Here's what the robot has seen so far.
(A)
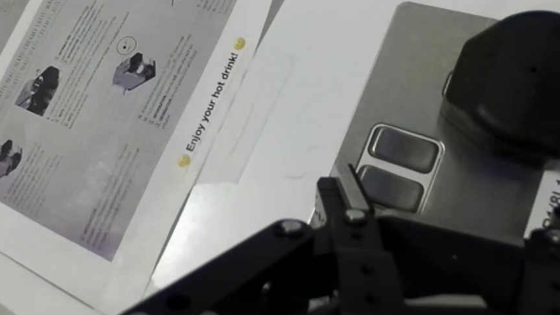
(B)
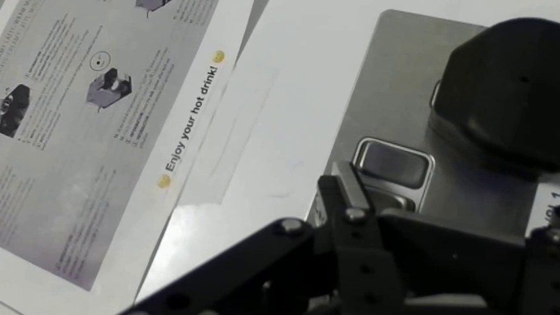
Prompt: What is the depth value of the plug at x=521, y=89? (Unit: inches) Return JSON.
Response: {"value_in": 5.9}

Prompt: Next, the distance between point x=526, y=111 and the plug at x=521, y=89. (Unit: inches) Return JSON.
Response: {"value_in": 0.3}

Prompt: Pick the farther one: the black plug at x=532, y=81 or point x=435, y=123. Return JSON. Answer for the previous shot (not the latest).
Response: {"value": "point x=435, y=123"}

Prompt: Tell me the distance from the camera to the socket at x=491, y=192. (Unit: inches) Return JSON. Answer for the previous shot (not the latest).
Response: {"value_in": 6.9}

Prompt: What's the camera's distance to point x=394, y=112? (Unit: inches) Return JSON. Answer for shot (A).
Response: {"value_in": 7.5}

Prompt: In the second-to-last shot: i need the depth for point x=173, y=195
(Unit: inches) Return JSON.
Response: {"value_in": 8.0}

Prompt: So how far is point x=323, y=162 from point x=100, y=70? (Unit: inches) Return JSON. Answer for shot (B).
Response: {"value_in": 4.8}

